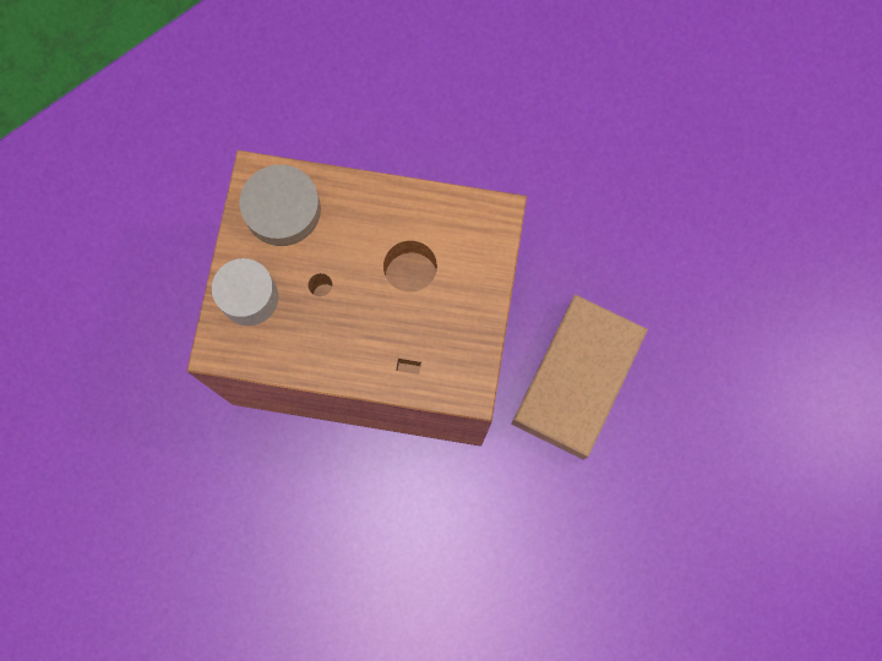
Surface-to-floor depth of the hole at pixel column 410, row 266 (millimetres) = 13 millimetres
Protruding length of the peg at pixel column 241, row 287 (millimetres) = 12 millimetres
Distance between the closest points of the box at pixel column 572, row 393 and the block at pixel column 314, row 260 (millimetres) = 10 millimetres
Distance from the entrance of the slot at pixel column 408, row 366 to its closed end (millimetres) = 8 millimetres
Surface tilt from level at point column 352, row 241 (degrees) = 0 deg
